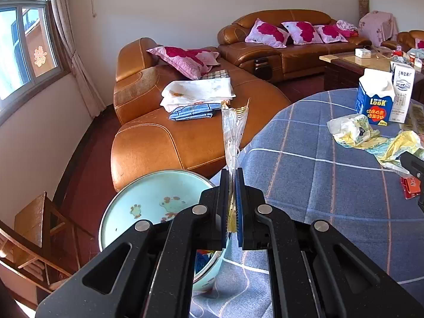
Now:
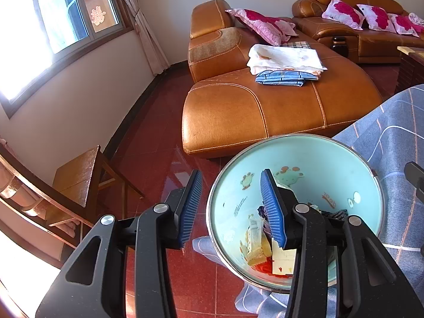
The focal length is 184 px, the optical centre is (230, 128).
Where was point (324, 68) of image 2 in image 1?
[233, 95]
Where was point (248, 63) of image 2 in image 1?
[161, 103]
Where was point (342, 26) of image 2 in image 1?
[264, 47]
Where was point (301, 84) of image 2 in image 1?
[211, 115]
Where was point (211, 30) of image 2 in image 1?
[133, 72]
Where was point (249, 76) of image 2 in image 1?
[165, 114]
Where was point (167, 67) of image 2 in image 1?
[103, 108]
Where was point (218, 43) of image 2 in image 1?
[138, 84]
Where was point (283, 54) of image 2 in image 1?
[198, 87]
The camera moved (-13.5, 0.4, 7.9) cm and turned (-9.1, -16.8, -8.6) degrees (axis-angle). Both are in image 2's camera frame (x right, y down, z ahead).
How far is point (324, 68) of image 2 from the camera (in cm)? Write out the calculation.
Match in image 1: (233, 95)
Lens distortion: too large to triangulate
Depth by eye ≈ 75.4 cm
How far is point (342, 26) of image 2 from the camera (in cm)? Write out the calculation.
Match in image 1: (264, 47)
Lens distortion: too large to triangulate
Depth by eye ≈ 135.0 cm
